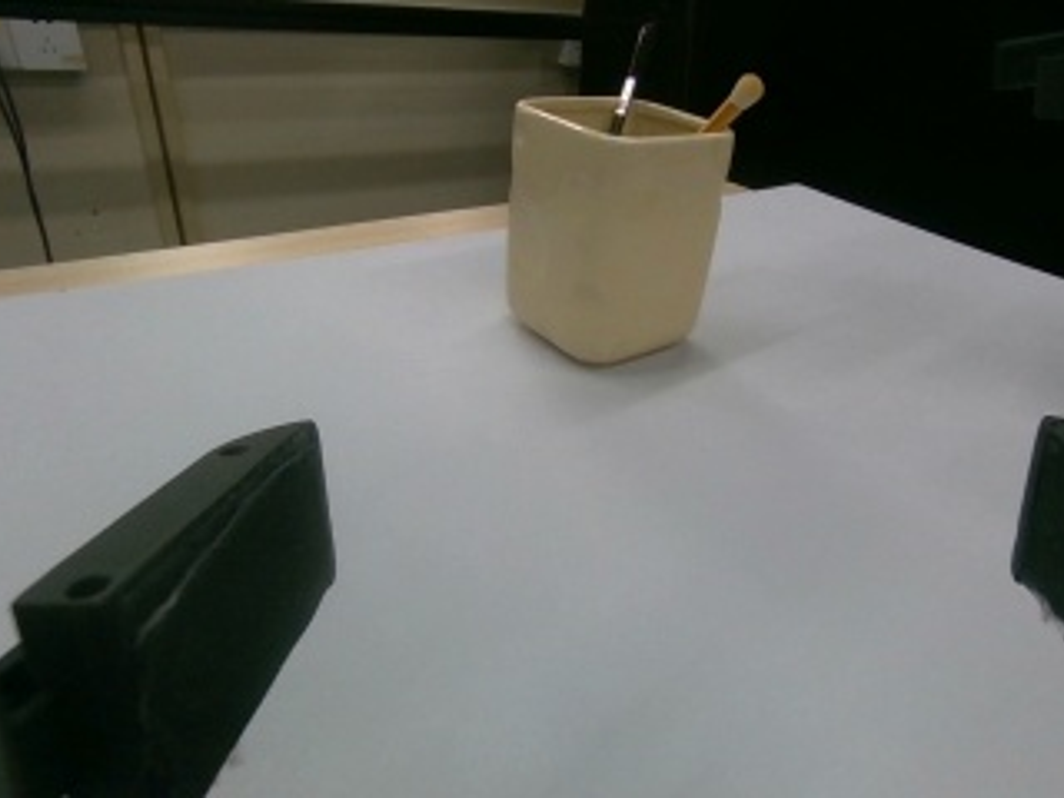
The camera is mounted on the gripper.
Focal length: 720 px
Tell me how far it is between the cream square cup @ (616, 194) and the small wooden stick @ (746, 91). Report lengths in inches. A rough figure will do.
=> Approximately 3 inches
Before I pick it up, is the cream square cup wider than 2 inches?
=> Yes
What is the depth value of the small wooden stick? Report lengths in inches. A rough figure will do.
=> Approximately 13 inches
